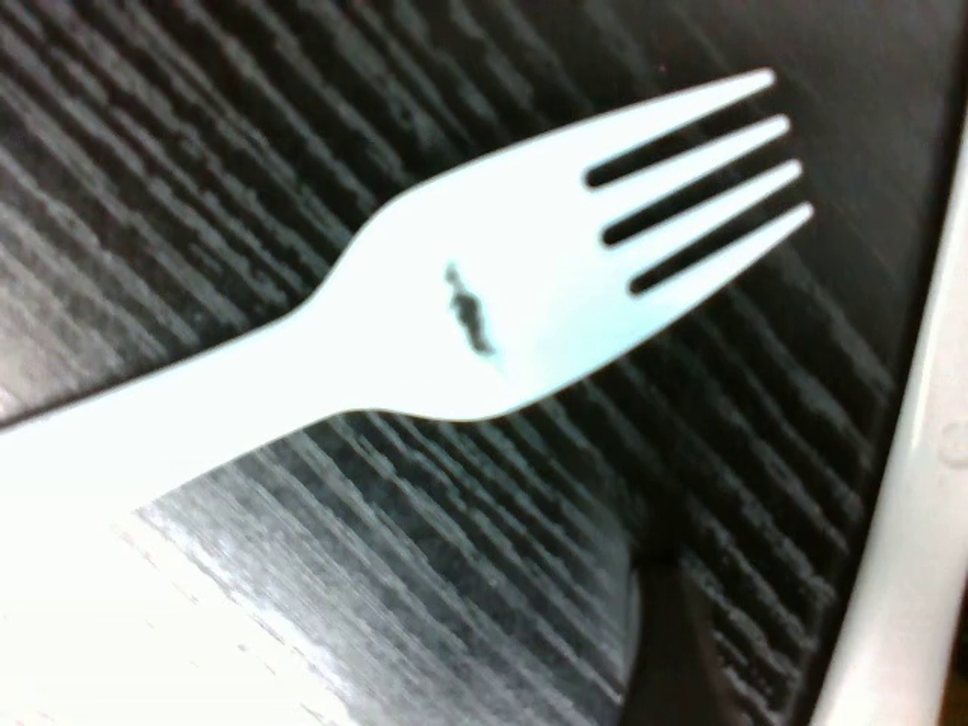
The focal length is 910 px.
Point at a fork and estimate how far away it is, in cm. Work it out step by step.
Pixel: (478, 295)
Endpoints: (362, 229), (444, 418)
Size in pixels = √((444 - 362)² + (418 - 229)²) = 206 px
Real size ≈ 2.3 cm
Depth = focal length · real size / size in pixels = 910 · 2.3 / 206 = 10.2 cm
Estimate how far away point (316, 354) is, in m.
0.105
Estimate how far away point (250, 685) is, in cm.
12.2
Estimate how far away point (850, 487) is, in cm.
11.5
